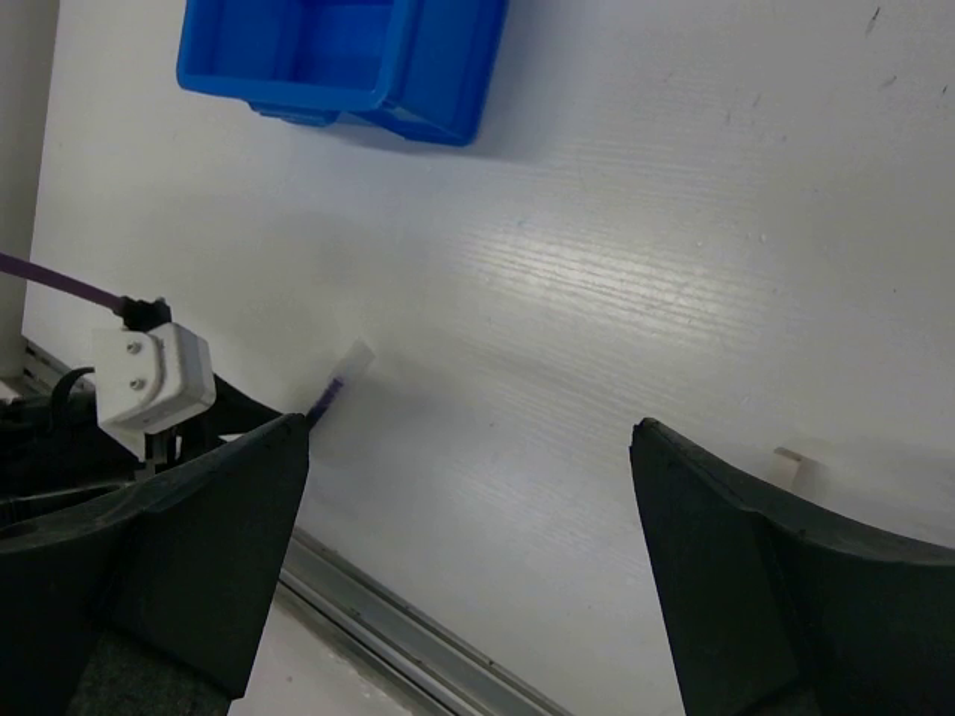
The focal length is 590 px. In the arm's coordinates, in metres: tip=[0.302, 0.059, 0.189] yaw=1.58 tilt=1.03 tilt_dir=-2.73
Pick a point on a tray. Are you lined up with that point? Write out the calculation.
Tray: pixel (343, 52)
Where the gripper would land, going straight down: (667, 403)
Error right in the picture ≈ -0.227 m
Error up in the picture ≈ 0.244 m
Picture right, in the arm's axes = (cos(yaw), sin(yaw)) = (cos(1.58), sin(1.58)) = (-0.009, 1.000)
Picture up, in the arm's axes = (-sin(yaw), cos(yaw)) = (-1.000, -0.009)
Move = error right · picture right + error up · picture up = -0.227 · (-0.009, 1.000) + 0.244 · (-1.000, -0.009) = (-0.242, -0.229) m
New position = tip + move = (0.302, 0.059) + (-0.242, -0.229) = (0.060, -0.170) m
Length of the move = √((-0.242)² + (-0.229)²) = 0.333 m
Lined up (within 0.02 m)? 0.333 ≥ 0.02, so no
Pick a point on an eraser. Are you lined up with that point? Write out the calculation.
Eraser: pixel (791, 466)
Where the gripper would land, going straight down: (667, 403)
Error right in the picture ≈ 0.057 m
Error up in the picture ≈ -0.026 m
Picture right, in the arm's axes = (cos(yaw), sin(yaw)) = (cos(1.58), sin(1.58)) = (-0.009, 1.000)
Picture up, in the arm's axes = (-sin(yaw), cos(yaw)) = (-1.000, -0.009)
Move = error right · picture right + error up · picture up = 0.057 · (-0.009, 1.000) + (-0.026) · (-1.000, -0.009) = (0.025, 0.057) m
New position = tip + move = (0.302, 0.059) + (0.025, 0.057) = (0.327, 0.116) m
Length of the move = √(0.025² + 0.057²) = 0.062 m
Lined up (within 0.02 m)? 0.062 ≥ 0.02, so no
